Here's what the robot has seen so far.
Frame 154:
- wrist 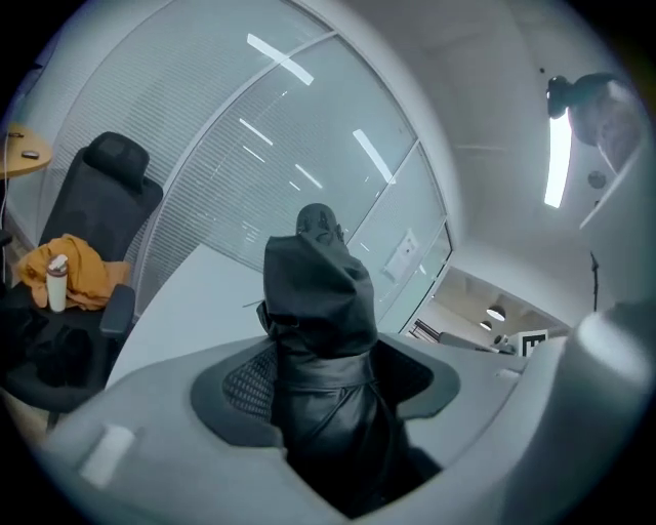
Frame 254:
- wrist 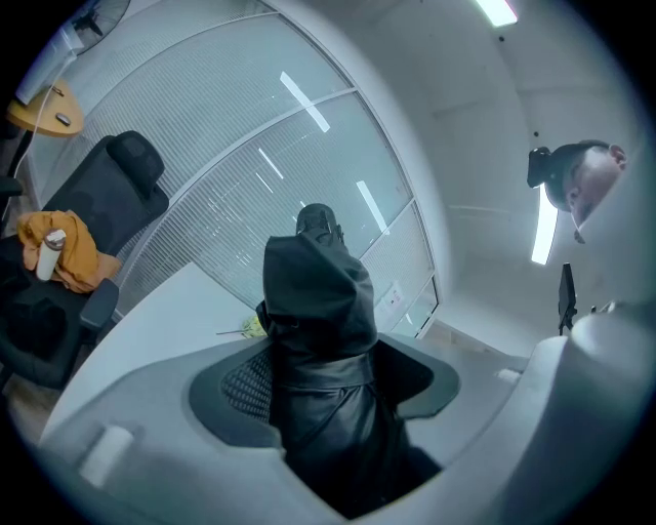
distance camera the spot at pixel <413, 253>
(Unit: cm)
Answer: about 158.0 cm
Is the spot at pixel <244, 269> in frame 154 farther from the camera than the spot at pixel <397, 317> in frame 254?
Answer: nope
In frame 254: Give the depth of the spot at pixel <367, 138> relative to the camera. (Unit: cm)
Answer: about 101.3 cm
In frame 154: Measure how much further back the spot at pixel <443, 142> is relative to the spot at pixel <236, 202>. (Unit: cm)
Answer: about 54.8 cm
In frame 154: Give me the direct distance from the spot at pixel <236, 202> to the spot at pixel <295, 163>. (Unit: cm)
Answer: about 38.9 cm
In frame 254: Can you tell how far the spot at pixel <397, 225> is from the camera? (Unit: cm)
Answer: about 135.0 cm
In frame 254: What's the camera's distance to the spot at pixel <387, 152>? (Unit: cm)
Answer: about 113.3 cm
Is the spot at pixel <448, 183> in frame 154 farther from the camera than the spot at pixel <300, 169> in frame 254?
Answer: yep
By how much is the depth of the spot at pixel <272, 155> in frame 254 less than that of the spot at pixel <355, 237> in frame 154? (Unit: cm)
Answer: 38.3 cm
